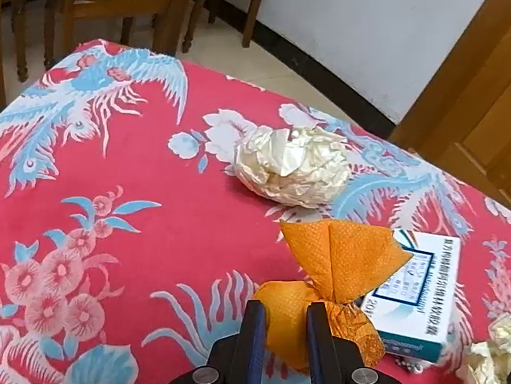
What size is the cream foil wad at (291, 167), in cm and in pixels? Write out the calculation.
Real size ≈ 6.9 cm
Edges: (233, 166), (349, 168)
Size in pixels = √((349 - 233)² + (168 - 166)²) = 116 px
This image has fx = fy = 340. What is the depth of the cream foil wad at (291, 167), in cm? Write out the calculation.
Distance from the camera = focal length · real size / size in pixels = 340 · 6.9 / 116 = 20.2 cm
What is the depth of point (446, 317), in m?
0.159
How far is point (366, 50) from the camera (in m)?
1.354
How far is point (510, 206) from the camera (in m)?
1.346
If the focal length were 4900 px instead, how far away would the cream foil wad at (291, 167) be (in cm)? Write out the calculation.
Distance from the camera = focal length · real size / size in pixels = 4900 · 6.9 / 116 = 291.5 cm
